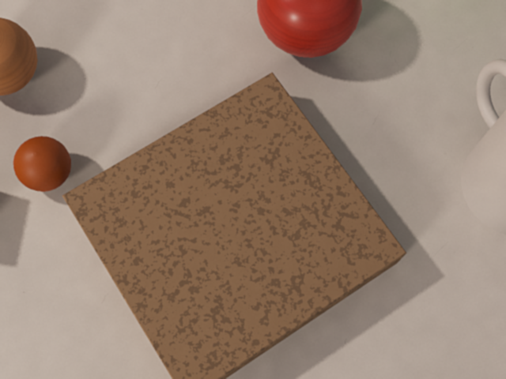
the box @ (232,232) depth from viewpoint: 18.5 inches
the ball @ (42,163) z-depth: 18.9 inches
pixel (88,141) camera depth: 20.7 inches
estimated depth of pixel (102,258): 18.2 inches
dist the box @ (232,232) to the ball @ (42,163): 5.5 inches
